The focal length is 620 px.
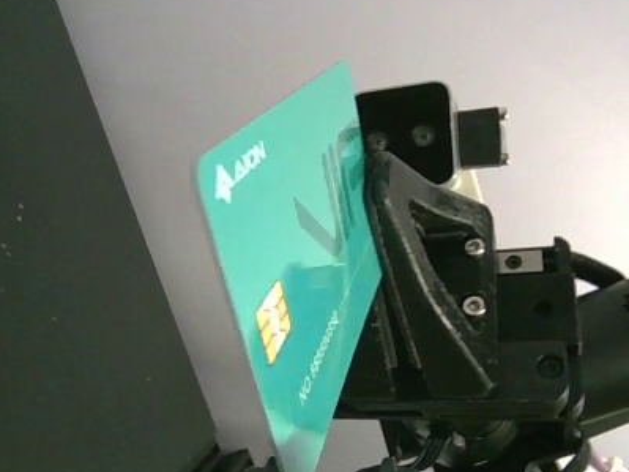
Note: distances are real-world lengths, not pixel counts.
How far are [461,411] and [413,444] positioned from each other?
0.066 metres

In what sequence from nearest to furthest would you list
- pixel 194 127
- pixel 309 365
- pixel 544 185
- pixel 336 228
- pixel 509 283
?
pixel 309 365
pixel 336 228
pixel 509 283
pixel 544 185
pixel 194 127

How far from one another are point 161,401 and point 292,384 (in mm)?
547

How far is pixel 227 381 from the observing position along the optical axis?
0.766 metres

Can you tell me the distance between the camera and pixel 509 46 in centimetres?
73.1

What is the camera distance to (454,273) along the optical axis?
194 millimetres

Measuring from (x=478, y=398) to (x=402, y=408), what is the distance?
0.025 metres

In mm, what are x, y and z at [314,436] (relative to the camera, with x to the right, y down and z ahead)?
(0, 31, 94)

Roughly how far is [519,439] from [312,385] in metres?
0.239

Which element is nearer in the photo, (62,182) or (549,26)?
(62,182)

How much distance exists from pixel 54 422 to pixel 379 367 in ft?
1.088

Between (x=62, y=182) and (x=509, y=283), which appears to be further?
(x=62, y=182)

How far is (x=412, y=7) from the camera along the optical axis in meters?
0.751

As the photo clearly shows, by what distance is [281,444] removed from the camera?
0.083 meters

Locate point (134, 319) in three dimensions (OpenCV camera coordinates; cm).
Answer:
(-17.6, 8.3, 60.8)

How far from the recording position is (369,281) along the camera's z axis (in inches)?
5.66

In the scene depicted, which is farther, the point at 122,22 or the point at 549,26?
the point at 122,22

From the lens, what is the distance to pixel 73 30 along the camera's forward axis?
0.809 m

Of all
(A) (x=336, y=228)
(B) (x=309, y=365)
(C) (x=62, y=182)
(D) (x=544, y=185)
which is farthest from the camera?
(D) (x=544, y=185)

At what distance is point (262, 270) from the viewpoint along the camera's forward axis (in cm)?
8.3

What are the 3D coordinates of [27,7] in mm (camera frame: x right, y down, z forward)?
(-289, -230, 645)

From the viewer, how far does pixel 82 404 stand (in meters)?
0.469

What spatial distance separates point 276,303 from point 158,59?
2.512 ft
